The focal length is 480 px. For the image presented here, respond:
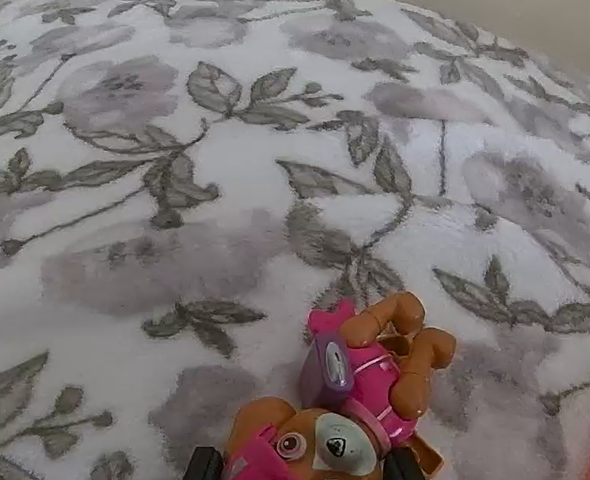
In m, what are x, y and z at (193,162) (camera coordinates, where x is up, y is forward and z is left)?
(0.033, 0.195, 0.041)

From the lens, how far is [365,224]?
6.68 inches

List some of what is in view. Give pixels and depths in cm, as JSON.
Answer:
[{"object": "floral fleece blanket", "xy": [68, 209], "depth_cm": 17.4}]

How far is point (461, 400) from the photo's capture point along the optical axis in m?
0.141

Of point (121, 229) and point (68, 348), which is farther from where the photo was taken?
point (121, 229)

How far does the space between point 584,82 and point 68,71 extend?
1.148 ft

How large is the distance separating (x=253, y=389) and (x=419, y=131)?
0.482 feet

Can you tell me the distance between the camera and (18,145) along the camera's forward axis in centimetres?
19.7

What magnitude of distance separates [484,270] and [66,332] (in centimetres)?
15.1

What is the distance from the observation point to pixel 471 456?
0.130 metres

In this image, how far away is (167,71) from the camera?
0.239m

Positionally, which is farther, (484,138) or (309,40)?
(309,40)

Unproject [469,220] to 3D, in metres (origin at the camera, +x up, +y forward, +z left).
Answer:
(0.009, 0.179, -0.068)

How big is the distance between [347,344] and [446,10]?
330mm

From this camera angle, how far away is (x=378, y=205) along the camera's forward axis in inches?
6.82

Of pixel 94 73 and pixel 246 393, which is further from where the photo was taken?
pixel 94 73

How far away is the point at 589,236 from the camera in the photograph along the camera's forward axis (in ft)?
0.643

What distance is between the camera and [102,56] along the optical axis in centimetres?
24.8
